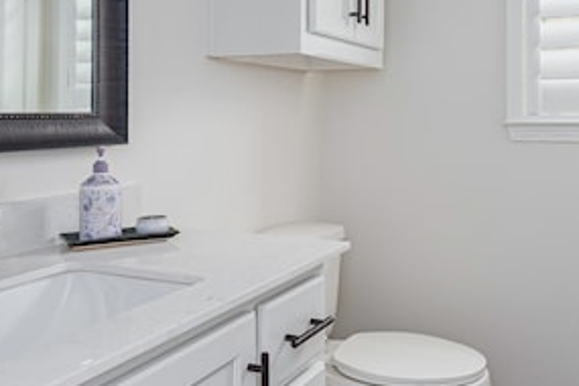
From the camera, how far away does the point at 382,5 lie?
8.16ft

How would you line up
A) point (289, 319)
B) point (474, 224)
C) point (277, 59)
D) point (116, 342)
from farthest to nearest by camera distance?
point (474, 224) → point (277, 59) → point (289, 319) → point (116, 342)

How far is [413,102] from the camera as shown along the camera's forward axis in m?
2.60

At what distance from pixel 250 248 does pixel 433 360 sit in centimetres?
84

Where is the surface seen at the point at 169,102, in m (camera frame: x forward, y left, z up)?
(1.88, 0.33, 0.25)

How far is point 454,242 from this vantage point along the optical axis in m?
2.56

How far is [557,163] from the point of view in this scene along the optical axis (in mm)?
2383

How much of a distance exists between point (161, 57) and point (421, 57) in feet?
3.71

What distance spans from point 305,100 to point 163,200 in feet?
3.04

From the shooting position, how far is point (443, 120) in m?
2.55

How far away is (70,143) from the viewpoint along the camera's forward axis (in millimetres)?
1532

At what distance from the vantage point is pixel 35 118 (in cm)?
145

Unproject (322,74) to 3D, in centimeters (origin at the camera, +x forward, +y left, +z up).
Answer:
(273, -13, 48)

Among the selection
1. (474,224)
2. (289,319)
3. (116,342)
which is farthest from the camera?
(474,224)

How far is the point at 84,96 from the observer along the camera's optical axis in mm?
1573

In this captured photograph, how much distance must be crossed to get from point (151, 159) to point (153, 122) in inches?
3.8

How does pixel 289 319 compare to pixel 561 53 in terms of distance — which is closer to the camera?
pixel 289 319

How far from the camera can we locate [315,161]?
2.73 m

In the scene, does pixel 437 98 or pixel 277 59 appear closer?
pixel 277 59

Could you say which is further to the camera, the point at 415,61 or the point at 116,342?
the point at 415,61

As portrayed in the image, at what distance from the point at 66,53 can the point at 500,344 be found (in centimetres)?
182

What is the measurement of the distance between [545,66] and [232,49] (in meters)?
1.13

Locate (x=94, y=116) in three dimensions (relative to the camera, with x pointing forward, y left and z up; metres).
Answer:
(1.59, 0.45, 0.18)
